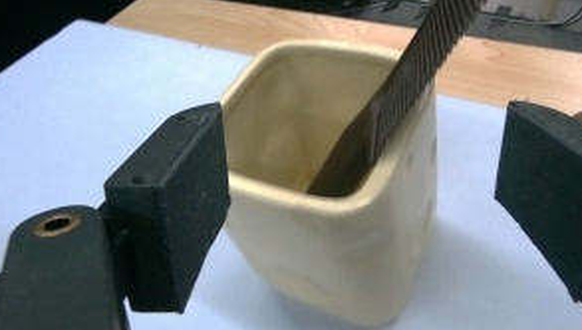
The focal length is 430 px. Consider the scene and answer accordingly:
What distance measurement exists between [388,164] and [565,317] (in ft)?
0.440

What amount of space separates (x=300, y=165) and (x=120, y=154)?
17.4 cm

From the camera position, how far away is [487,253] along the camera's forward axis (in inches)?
8.90

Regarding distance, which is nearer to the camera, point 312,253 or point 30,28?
point 312,253

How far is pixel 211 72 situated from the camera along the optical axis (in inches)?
15.57

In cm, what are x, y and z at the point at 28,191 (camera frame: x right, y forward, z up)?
(-19.8, 34.9, -2.0)

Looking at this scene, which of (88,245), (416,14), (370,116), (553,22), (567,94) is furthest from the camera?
(416,14)

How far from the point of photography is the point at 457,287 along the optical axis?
0.720ft

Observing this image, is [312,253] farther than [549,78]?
No

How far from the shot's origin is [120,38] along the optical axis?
1.546ft

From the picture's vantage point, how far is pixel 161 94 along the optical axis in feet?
1.282

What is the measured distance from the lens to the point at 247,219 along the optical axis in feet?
0.547

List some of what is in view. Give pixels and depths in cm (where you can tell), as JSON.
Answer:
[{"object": "dark comb", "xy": [439, 22]}, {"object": "cup", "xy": [320, 247], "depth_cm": 15.6}]

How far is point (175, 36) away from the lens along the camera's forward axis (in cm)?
48.7

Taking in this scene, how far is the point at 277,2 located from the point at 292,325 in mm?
1354

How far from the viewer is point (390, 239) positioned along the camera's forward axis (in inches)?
6.16

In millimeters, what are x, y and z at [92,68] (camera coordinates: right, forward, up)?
(-196, 444, 96)

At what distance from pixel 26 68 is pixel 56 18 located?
2.531 feet
